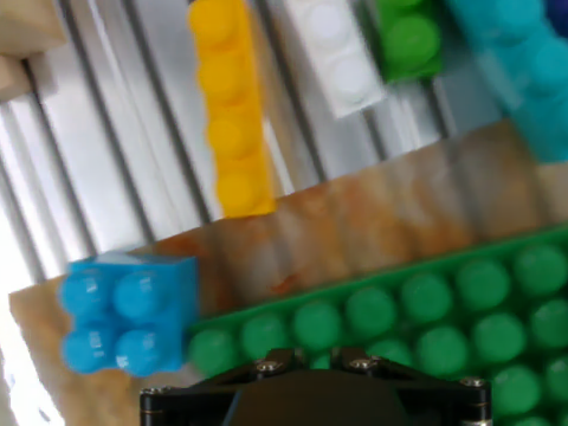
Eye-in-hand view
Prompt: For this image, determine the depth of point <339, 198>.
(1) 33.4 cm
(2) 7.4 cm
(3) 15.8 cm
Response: (1) 33.4 cm

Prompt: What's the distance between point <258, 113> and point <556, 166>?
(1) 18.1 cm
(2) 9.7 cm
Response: (1) 18.1 cm

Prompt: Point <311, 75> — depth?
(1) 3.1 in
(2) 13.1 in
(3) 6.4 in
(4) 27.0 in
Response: (2) 13.1 in

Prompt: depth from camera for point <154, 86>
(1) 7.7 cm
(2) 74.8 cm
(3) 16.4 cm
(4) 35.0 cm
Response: (4) 35.0 cm

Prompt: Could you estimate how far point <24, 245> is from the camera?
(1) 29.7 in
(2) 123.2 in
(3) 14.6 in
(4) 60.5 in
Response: (3) 14.6 in

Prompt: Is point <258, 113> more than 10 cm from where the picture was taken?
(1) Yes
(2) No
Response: (1) Yes

